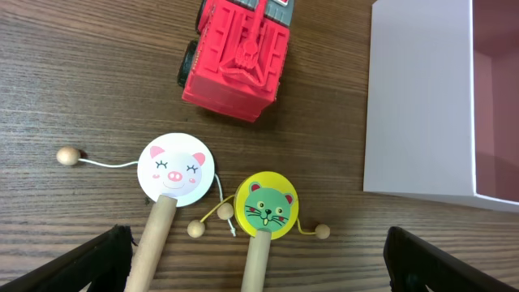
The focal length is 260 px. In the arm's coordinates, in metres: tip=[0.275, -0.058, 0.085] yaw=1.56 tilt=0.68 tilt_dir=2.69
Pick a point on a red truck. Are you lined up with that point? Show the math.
Red truck: pixel (231, 67)
Going straight down, the gripper lands at: (214, 214)
Gap right in the picture ≈ -0.004 m
Gap up in the picture ≈ 0.080 m
Picture right, in the arm's axes = (cos(yaw), sin(yaw)) = (cos(1.56), sin(1.56)) = (0.011, 1.000)
Picture up, in the arm's axes = (-sin(yaw), cos(yaw)) = (-1.000, 0.011)
Move = gap right × picture right + gap up × picture up = -0.004 × (0.011, 1.000) + 0.080 × (-1.000, 0.011) = (-0.080, -0.003) m
New position = tip + move = (0.275, -0.058) + (-0.080, -0.003) = (0.195, -0.061) m
Distance to move = √((-0.080)² + (-0.003)²) = 0.080 m
Lined up (within 0.02 m)? 0.080 ≥ 0.02, so no
